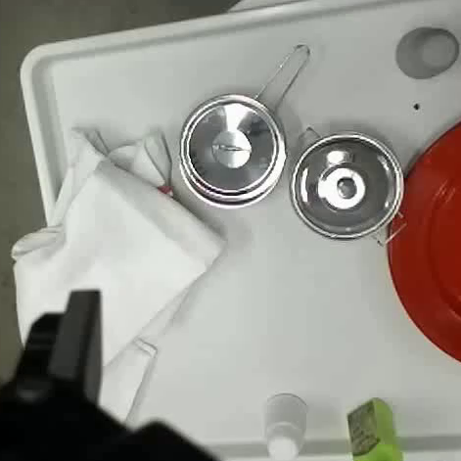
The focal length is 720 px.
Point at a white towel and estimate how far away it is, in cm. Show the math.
Location: (124, 244)
Endpoints: (48, 226), (181, 300)
Size in pixels = sqrt((181 - 48)^2 + (300 - 226)^2) = 152 px
Physical size: about 15.1 cm
Distance = focal length * physical size / size in pixels = 720 * 15.1 / 152 = 71.5 cm
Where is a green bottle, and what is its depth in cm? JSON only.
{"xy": [373, 427], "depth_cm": 67.4}
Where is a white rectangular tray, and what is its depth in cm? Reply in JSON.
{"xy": [295, 324], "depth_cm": 71.8}
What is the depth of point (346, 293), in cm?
70.0
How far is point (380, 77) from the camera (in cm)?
65.0
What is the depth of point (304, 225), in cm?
69.3
